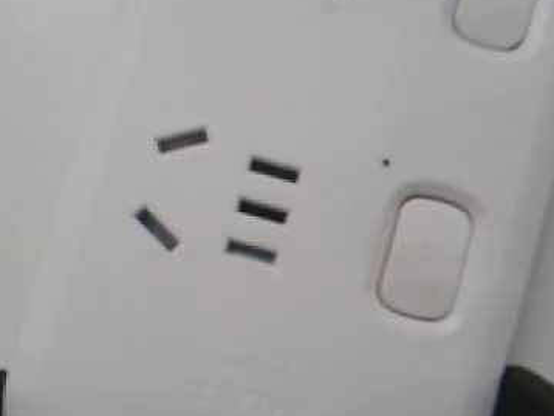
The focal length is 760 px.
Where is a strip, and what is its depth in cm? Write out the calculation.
Position in the image: (276, 381)
Endpoints: (85, 149), (531, 267)
Apparent size = sqrt((531 - 85)^2 + (267 - 149)^2) = 461 px
Physical size: about 6.8 cm
Depth = focal length * physical size / apparent size = 760 * 6.8 / 461 = 11.2 cm
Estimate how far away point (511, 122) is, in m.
0.11
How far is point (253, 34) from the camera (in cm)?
11.3
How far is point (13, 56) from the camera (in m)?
0.14
